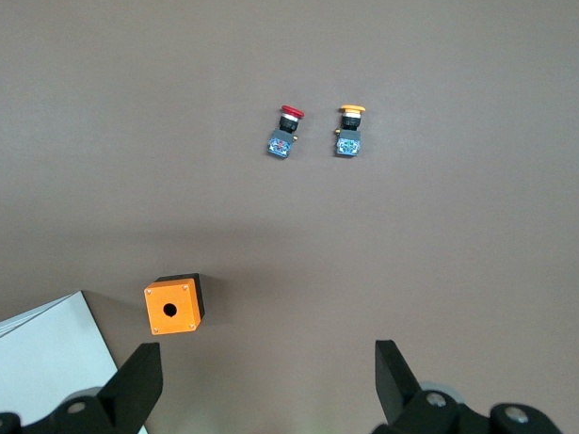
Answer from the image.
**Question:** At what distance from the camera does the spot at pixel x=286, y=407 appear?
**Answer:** Approximately 66.5 cm.

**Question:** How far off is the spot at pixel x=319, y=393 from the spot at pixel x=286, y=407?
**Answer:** roughly 6.6 cm

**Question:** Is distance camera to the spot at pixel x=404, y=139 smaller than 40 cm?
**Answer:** No.

